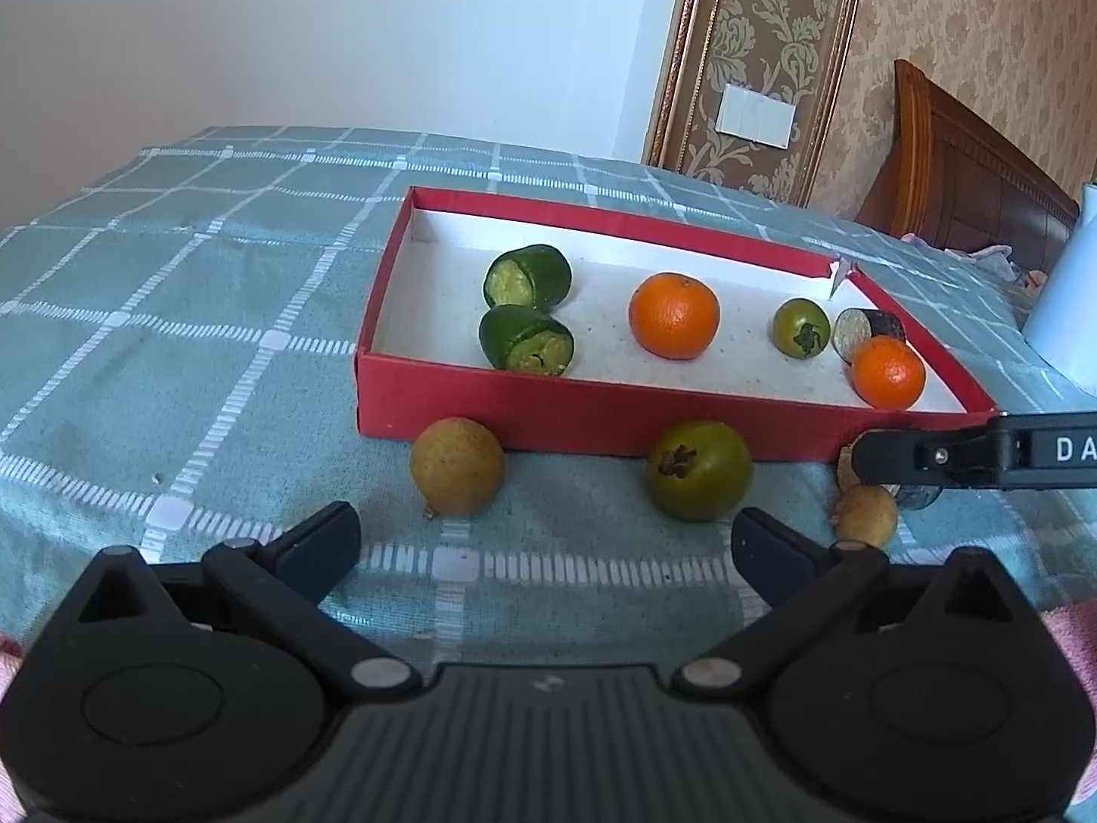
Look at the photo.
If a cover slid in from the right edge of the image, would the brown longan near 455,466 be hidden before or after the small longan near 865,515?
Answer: after
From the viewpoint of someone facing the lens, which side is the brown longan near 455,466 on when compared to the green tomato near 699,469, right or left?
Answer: right
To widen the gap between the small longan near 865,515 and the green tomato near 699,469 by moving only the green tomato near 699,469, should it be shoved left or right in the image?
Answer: left
